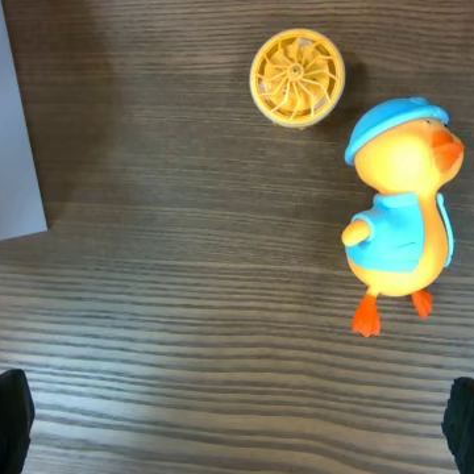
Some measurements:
From the camera's view, which side of the duck, right or left, is farther from the gripper?
right
If the camera panned right, would the duck's distance from the centre of the view grow?
no
